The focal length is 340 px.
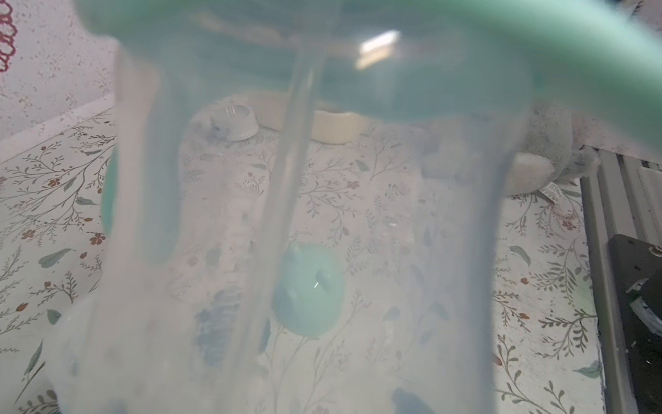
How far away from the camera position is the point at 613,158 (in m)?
0.591

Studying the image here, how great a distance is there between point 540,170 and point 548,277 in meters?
0.145

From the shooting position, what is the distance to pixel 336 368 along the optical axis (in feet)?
0.978

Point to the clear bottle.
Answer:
(281, 282)

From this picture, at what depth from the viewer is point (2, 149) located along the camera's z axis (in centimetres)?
42.5

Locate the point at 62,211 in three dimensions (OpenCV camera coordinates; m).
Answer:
(-0.324, 0.005, 0.356)

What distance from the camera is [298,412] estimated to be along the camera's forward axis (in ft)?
0.894

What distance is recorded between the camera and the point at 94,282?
0.300 metres

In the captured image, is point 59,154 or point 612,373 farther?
point 59,154

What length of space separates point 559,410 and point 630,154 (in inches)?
18.09

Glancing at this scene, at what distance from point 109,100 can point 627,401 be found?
766mm

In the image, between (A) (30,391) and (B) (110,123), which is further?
(B) (110,123)

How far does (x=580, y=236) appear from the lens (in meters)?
0.453

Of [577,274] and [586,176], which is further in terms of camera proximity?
[586,176]

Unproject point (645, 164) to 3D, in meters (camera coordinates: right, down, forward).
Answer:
(0.448, -0.057, 0.587)

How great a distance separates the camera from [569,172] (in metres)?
0.524

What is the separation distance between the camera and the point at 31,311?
269 millimetres

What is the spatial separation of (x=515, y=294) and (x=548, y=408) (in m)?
0.105
